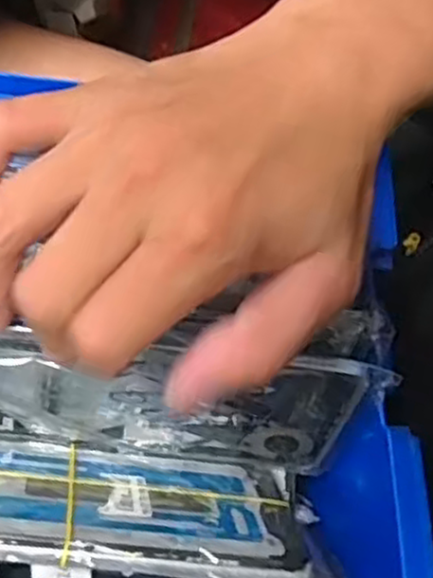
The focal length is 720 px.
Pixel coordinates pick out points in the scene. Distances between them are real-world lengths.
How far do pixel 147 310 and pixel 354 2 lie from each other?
5.09 inches

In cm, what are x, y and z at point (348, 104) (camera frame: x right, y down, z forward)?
(4.1, -5.9, 22.9)

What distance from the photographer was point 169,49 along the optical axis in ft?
3.115

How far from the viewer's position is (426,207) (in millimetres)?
465

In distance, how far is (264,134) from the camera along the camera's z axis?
21.3 centimetres

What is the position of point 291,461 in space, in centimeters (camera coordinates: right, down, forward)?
(3.2, 7.5, 33.0)

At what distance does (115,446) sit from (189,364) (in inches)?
4.35

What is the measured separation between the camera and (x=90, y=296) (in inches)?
8.07

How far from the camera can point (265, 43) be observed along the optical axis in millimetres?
234

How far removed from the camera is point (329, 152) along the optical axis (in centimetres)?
22.2

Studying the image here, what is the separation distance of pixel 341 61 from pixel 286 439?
16.4 cm

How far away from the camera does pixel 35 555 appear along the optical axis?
0.243 metres

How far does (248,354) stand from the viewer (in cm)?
21.9

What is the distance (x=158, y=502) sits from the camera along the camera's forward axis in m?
0.281

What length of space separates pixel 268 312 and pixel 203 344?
0.022 meters

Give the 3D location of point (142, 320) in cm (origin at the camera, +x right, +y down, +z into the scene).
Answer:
(-2.1, 0.8, 20.4)

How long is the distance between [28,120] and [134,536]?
14.7 centimetres

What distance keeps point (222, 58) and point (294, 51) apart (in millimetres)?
23
